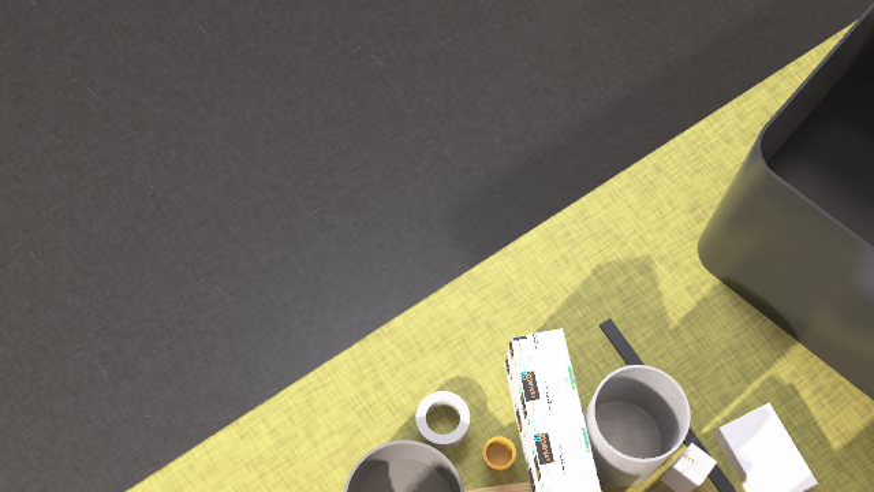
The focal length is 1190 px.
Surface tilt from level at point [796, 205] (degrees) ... 90
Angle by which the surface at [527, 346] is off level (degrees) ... 0
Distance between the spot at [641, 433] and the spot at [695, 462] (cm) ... 9.4
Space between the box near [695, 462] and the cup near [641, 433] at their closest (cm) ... 0.8
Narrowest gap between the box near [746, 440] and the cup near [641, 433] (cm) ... 4.7
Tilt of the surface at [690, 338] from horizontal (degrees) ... 0
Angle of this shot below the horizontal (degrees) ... 69
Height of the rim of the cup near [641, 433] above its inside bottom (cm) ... 11.5
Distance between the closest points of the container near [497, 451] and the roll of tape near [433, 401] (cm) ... 2.1
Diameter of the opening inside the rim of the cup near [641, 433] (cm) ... 7.8
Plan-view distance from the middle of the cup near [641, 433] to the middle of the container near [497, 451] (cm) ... 11.4
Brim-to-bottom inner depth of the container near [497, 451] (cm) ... 1.4
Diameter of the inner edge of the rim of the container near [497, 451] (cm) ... 2.4
